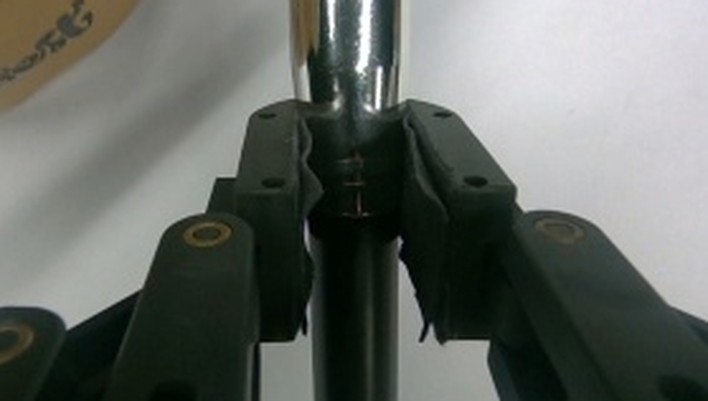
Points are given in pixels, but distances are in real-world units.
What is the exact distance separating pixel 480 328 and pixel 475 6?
9.9 centimetres

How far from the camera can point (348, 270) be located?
0.299ft

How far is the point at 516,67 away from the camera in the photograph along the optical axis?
156 mm

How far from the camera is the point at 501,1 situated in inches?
6.02

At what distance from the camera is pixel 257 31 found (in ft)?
0.474

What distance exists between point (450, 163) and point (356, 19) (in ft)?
0.083

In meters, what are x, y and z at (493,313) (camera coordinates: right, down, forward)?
(0.020, 0.017, 0.084)

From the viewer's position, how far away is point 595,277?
0.226 feet

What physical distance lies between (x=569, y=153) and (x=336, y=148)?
97mm

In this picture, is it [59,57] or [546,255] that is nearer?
[546,255]

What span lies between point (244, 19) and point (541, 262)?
0.106m

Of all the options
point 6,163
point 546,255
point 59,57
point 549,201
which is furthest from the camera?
point 549,201

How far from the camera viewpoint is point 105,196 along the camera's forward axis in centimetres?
14.3

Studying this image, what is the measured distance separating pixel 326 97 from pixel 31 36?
0.198ft

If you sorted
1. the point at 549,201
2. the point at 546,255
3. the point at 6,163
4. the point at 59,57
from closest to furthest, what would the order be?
1. the point at 546,255
2. the point at 59,57
3. the point at 6,163
4. the point at 549,201

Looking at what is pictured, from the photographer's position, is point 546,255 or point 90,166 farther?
point 90,166

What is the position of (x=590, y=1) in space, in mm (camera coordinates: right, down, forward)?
(66, -56, 157)

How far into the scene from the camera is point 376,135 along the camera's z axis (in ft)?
0.288

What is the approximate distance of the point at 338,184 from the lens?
0.294 feet

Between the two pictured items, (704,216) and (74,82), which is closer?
(74,82)

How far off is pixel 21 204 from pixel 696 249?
0.191 m

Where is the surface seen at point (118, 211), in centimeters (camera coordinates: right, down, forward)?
(-6.4, 0.3, 14.4)

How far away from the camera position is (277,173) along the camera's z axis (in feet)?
0.264
